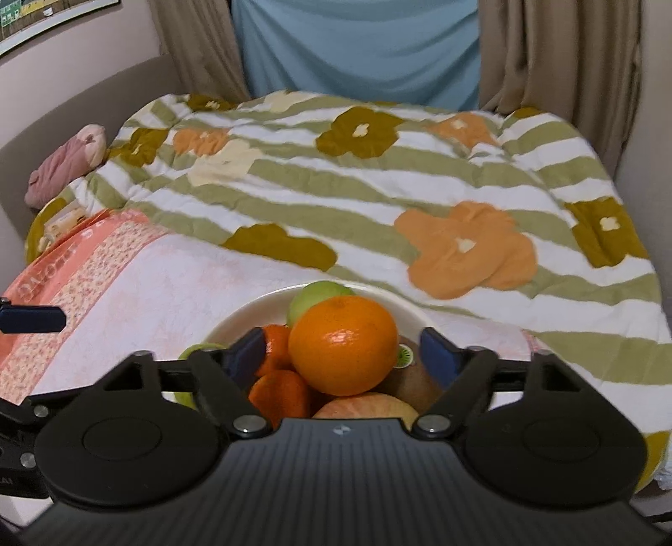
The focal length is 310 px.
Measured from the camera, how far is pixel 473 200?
24.09 inches

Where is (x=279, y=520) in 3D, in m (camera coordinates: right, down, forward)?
(-0.009, 0.038, 0.033)

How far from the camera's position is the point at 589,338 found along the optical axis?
0.353 m

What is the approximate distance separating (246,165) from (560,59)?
1.049 m

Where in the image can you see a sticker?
(405, 356)

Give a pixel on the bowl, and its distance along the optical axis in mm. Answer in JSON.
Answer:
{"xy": [235, 317], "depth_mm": 232}

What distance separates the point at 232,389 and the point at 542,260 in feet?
1.863

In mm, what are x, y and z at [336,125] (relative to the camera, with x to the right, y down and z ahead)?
(-12, -407, 886)

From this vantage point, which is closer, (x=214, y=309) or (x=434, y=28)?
(x=214, y=309)

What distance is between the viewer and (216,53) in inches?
46.05

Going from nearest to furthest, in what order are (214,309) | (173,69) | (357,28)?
(214,309)
(357,28)
(173,69)

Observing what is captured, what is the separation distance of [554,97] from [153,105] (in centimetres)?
158.0

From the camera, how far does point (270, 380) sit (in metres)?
0.157

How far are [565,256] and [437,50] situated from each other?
3.350 ft

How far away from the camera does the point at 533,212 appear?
0.543 meters

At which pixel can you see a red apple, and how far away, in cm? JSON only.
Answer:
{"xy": [366, 408], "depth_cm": 13.9}

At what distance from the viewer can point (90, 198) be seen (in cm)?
78.7

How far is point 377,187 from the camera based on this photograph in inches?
27.18

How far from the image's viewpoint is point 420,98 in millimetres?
1206

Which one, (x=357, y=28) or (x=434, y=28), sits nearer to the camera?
(x=434, y=28)
